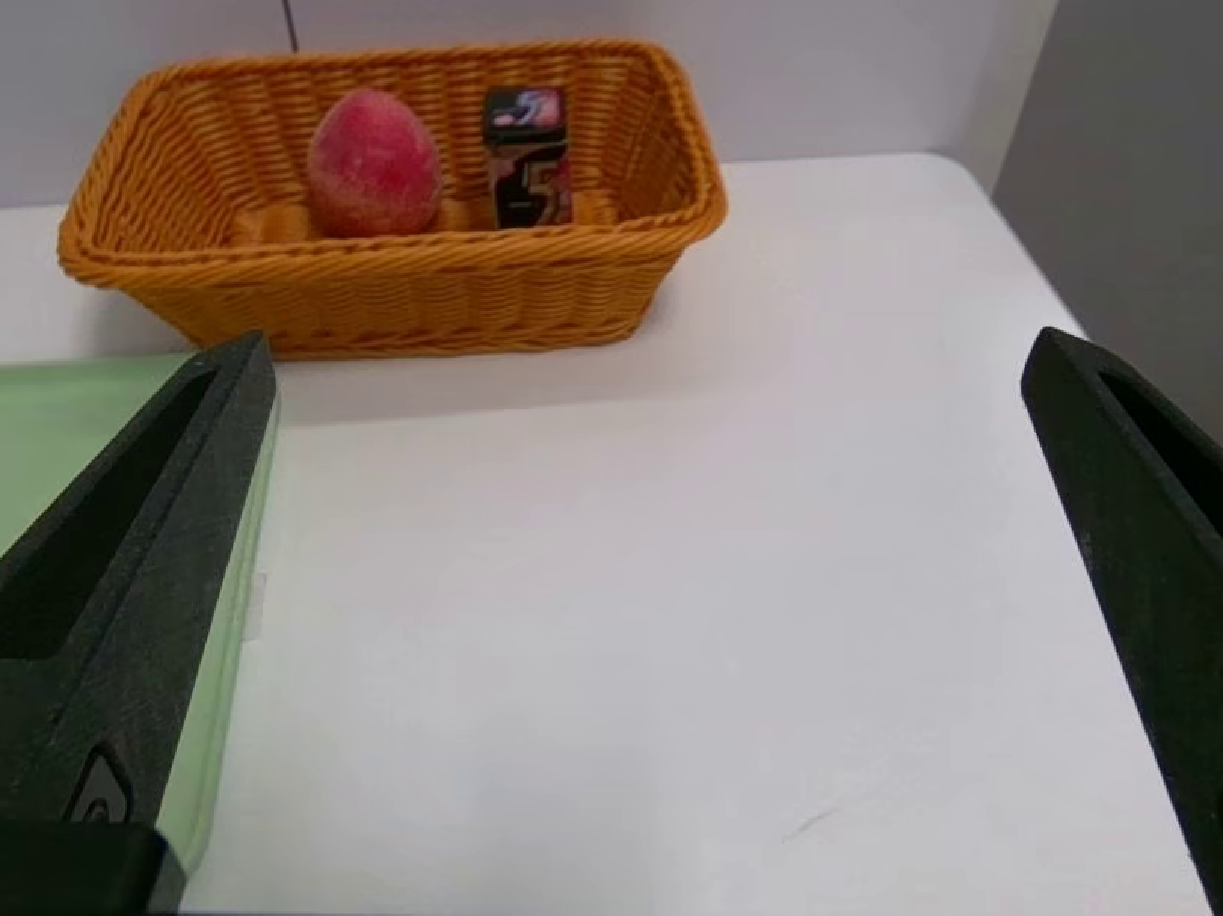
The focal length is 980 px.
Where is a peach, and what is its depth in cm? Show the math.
Location: (375, 183)
Opposite edges: (307, 166), (438, 157)
Span in pixels = sqrt((438 - 307)^2 + (166 - 157)^2) = 131 px
Physical span: about 6.7 cm
Depth = focal length * physical span / span in pixels = 980 * 6.7 / 131 = 50.1 cm
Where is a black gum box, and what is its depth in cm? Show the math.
Location: (523, 122)
Opposite edges: (489, 159), (566, 153)
Span in pixels = sqrt((566 - 489)^2 + (159 - 153)^2) = 77 px
Physical span: about 3.7 cm
Depth = focal length * physical span / span in pixels = 980 * 3.7 / 77 = 47.1 cm
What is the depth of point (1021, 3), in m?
0.559
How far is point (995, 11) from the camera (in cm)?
56.1
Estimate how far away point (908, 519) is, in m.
0.406
